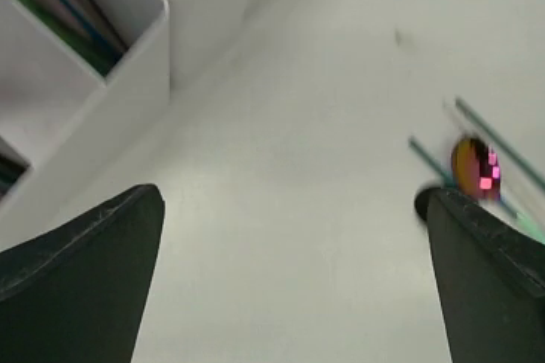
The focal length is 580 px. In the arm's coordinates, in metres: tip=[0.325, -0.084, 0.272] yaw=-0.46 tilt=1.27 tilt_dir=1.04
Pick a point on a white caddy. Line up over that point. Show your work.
White caddy: at (127, 66)
Going straight down, the gripper lands at: (226, 298)
Error right in the picture ≈ -0.064 m
Error up in the picture ≈ 0.098 m
Picture right, in the arm's axes = (cos(yaw), sin(yaw)) = (cos(-0.46), sin(-0.46)) = (0.896, -0.444)
Picture up, in the arm's axes = (-sin(yaw), cos(yaw)) = (0.444, 0.896)
Move = error right × picture right + error up × picture up = -0.064 × (0.896, -0.444) + 0.098 × (0.444, 0.896) = (-0.014, 0.116) m
New position = tip + move = (0.325, -0.084) + (-0.014, 0.116) = (0.311, 0.032) m
Distance to move = √((-0.014)² + 0.116²) = 0.117 m
Lined up to begin with (within 0.02 m)? 0.117 ≥ 0.02, so no
